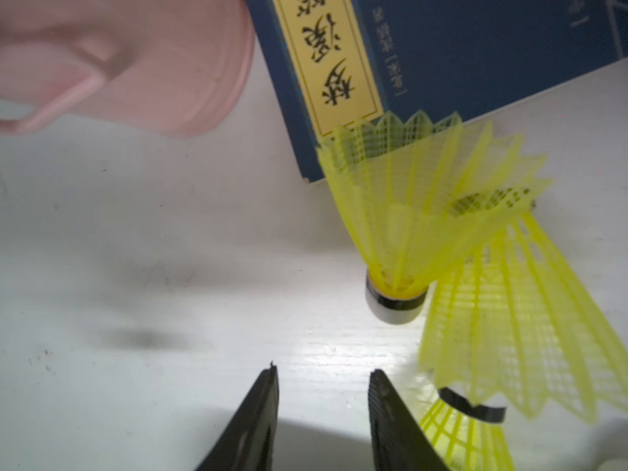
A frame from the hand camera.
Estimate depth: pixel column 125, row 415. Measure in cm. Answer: 20.6 cm
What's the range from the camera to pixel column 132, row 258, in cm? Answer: 17.5 cm
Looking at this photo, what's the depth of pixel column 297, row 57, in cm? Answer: 11.5 cm
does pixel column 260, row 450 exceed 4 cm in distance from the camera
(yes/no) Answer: Yes
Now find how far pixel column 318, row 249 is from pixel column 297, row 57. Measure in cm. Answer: 8.3 cm
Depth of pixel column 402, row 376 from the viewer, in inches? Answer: 5.5 in
